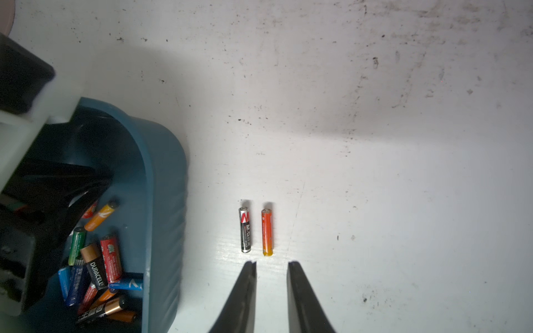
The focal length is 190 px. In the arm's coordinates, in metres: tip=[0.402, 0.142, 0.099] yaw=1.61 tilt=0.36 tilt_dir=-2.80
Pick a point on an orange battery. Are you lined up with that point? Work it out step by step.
Orange battery: pixel (265, 213)
Spot straight below the gripper: (277, 209)
Offset right in the image ≈ -0.011 m
Offset up in the image ≈ -0.003 m
Image right, in the arm's axes = (cos(yaw), sin(yaw)) = (cos(1.61), sin(1.61)) = (-0.039, 0.999)
Image up, in the arm's axes = (-sin(yaw), cos(yaw)) = (-0.999, -0.039)
Move = offset right * image right + offset up * image up = -0.011 * (-0.039, 0.999) + (-0.003) * (-0.999, -0.039) = (0.003, -0.011) m
Goal = tip + move = (0.402, 0.142) + (0.003, -0.011) = (0.405, 0.131) m
Distance to move = sqrt(0.003^2 + (-0.011)^2) = 0.011 m
Lined up (within 0.02 m)? 0.011 < 0.02, so yes
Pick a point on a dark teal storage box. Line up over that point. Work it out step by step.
Dark teal storage box: pixel (106, 139)
Spot straight below the gripper: (277, 209)
Offset right in the image ≈ -0.183 m
Offset up in the image ≈ 0.063 m
Image right, in the arm's axes = (cos(yaw), sin(yaw)) = (cos(1.61), sin(1.61)) = (-0.039, 0.999)
Image up, in the arm's axes = (-sin(yaw), cos(yaw)) = (-0.999, -0.039)
Move = offset right * image right + offset up * image up = -0.183 * (-0.039, 0.999) + 0.063 * (-0.999, -0.039) = (-0.056, -0.185) m
Goal = tip + move = (0.402, 0.142) + (-0.056, -0.185) = (0.346, -0.043) m
Distance to move = sqrt((-0.056)^2 + (-0.185)^2) = 0.193 m
Lined up already (within 0.02 m)? 0.193 >= 0.02, so no
